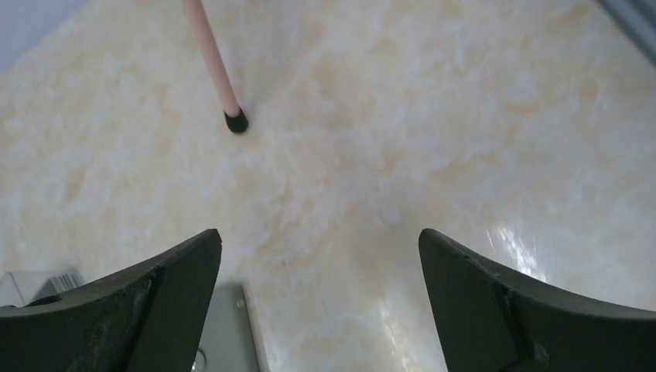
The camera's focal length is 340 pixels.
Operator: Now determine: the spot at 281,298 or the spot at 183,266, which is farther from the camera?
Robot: Measured from the camera, the farther of the spot at 281,298 and the spot at 183,266 is the spot at 281,298.
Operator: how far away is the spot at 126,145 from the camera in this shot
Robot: The spot at 126,145 is at a depth of 0.393 meters.
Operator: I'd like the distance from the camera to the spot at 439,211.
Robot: The range from the camera to the spot at 439,211 is 0.263 meters.
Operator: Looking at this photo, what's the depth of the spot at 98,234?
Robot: The camera's distance to the spot at 98,234 comes out to 0.383 meters.
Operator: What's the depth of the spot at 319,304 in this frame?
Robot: In camera coordinates, the spot at 319,304 has a depth of 0.282 meters.
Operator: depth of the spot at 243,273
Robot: The spot at 243,273 sits 0.311 meters from the camera.
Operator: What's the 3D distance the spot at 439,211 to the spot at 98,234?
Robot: A straight line from the spot at 439,211 to the spot at 98,234 would be 0.375 meters long.
